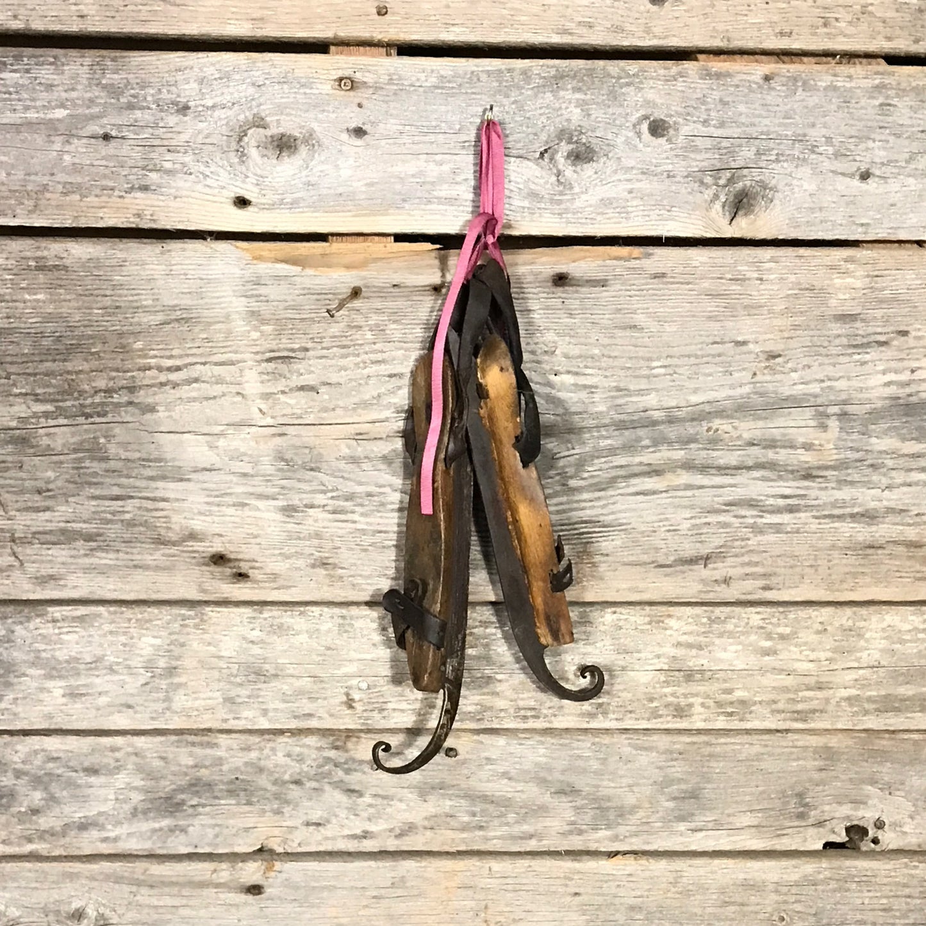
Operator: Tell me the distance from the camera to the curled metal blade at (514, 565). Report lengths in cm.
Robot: 80.6 centimetres
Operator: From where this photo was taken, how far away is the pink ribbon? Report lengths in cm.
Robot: 78.4 centimetres
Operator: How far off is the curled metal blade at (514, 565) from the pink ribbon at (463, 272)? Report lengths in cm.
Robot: 21.9 centimetres
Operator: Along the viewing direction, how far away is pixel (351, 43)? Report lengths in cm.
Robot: 80.9 centimetres
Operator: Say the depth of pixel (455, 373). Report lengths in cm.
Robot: 79.0 centimetres
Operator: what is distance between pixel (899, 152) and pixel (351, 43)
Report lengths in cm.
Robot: 42.5 centimetres
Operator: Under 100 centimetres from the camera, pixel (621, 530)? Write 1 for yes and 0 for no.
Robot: 1
